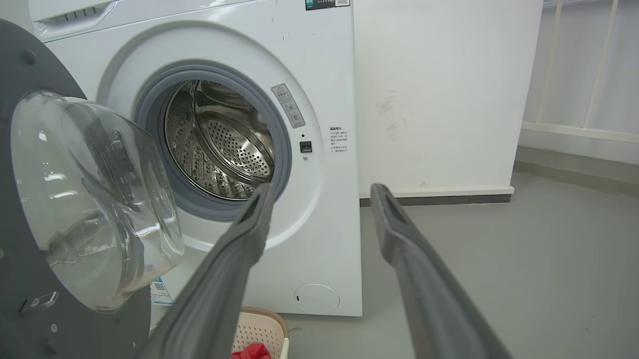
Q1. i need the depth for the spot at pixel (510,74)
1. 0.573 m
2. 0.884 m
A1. 2.

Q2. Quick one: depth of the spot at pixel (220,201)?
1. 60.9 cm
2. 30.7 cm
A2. 1.

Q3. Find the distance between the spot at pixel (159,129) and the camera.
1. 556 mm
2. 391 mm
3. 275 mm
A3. 1.

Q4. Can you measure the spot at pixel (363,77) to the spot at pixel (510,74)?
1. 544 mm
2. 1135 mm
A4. 1.

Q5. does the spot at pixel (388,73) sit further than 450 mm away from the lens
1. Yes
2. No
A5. 1.

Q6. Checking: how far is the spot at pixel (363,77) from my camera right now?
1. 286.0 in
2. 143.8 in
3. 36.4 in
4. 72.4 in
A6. 3.

